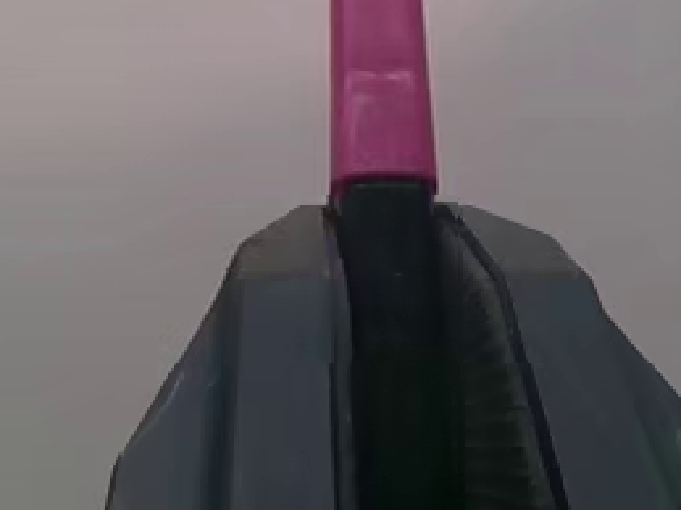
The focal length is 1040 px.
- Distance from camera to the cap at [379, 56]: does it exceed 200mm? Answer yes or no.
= No.
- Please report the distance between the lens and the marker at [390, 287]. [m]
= 0.087
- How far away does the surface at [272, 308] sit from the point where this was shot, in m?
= 0.077
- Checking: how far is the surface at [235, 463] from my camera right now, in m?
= 0.065
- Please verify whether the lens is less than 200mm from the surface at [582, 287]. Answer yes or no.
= Yes.
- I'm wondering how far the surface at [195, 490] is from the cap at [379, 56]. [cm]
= 5.3
